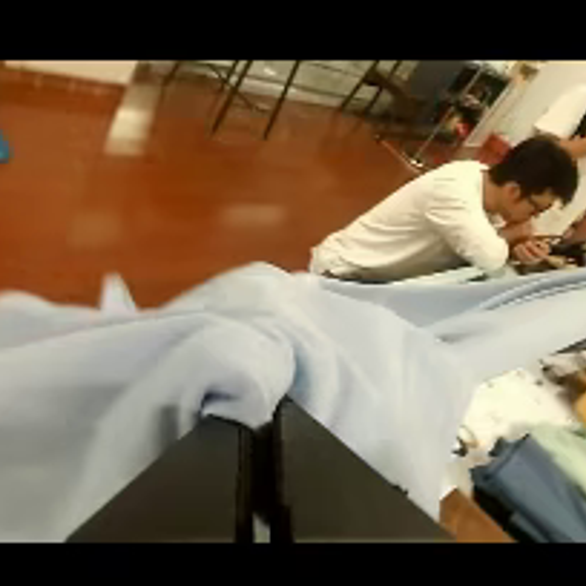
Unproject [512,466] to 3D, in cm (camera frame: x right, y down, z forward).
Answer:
(35.4, 28.1, 111.4)

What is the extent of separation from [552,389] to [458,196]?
0.499m

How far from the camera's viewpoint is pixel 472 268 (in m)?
1.698

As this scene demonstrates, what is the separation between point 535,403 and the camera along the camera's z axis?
4.769 feet

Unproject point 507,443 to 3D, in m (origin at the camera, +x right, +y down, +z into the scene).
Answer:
(0.376, 0.265, 1.215)

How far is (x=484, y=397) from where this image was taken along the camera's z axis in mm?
1367

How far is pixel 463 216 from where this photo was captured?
5.484 ft

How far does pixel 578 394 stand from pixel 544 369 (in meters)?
0.092

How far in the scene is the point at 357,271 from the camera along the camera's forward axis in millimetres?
1899

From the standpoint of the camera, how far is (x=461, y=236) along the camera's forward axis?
1681mm

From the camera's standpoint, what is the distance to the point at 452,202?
168.5 centimetres

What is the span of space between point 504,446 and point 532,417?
0.218 m

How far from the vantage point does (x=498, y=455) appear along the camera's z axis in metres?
1.185

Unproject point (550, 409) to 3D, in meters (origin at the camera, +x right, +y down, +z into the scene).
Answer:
(0.541, 0.245, 1.461)

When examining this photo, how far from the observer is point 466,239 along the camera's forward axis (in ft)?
5.491
